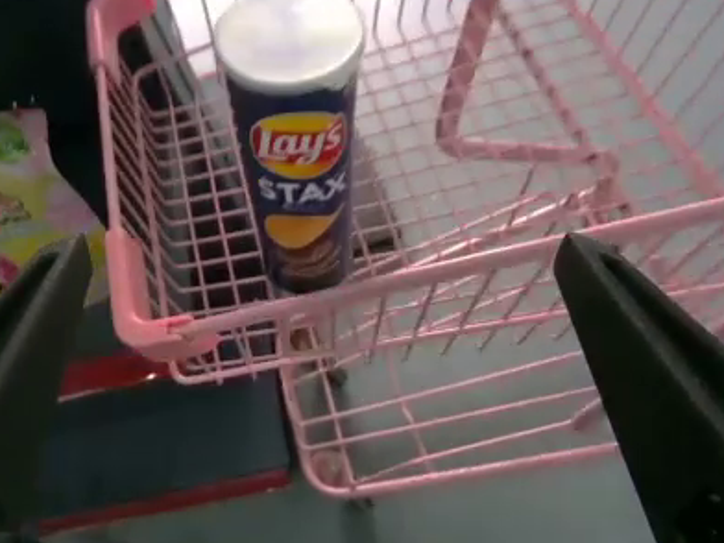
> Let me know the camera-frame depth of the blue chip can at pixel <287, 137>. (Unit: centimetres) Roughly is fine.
approximately 29 centimetres
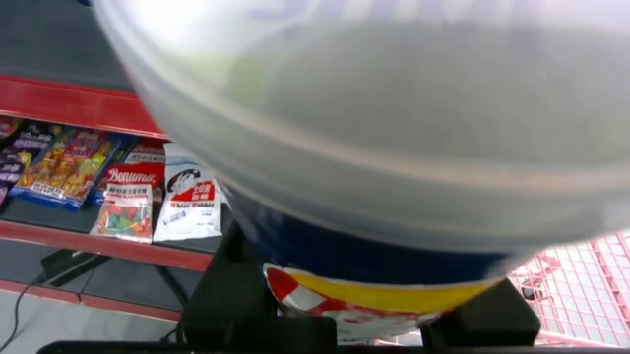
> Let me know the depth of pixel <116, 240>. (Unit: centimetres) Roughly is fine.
approximately 65 centimetres
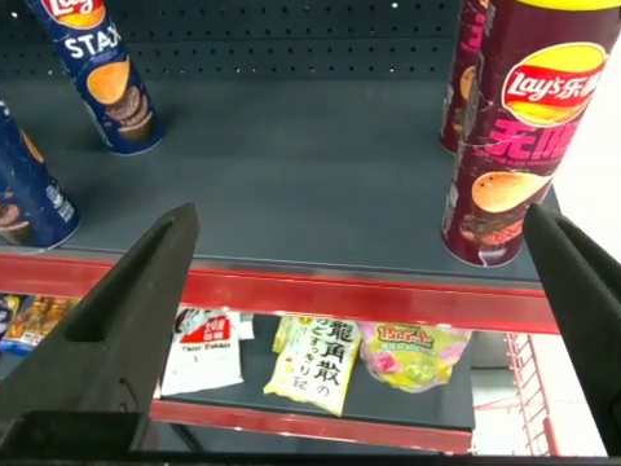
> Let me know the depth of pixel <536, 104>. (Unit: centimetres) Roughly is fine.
approximately 21 centimetres
